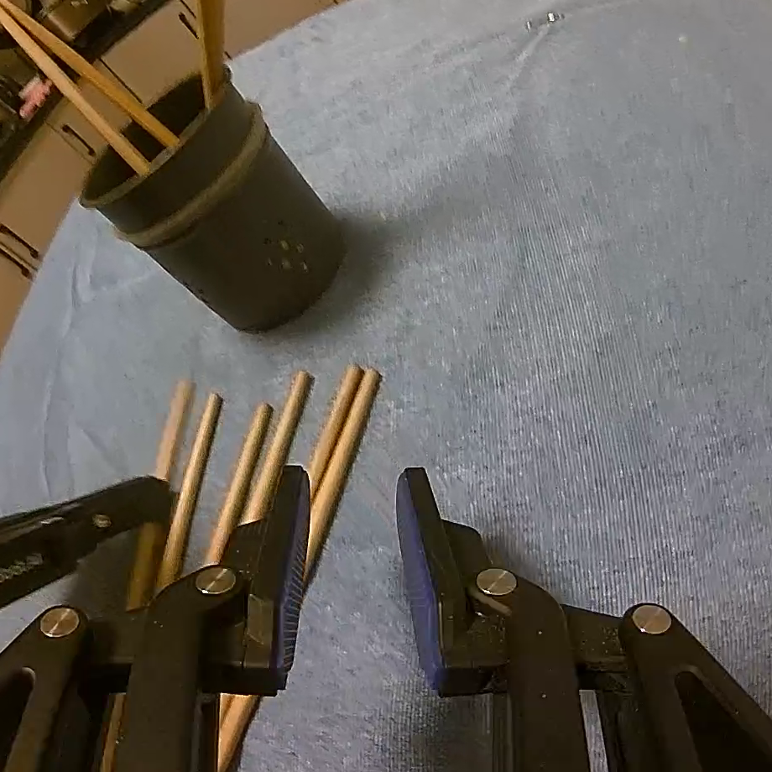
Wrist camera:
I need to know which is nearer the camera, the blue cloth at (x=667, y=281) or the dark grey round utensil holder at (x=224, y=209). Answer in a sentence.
Comparing the blue cloth at (x=667, y=281) and the dark grey round utensil holder at (x=224, y=209), the smaller distance from the camera belongs to the blue cloth.
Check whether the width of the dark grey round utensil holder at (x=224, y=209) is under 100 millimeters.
Yes
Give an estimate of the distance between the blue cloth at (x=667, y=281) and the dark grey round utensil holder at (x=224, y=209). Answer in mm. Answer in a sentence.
As the crow flies, the blue cloth at (x=667, y=281) to the dark grey round utensil holder at (x=224, y=209) is 162 millimeters.
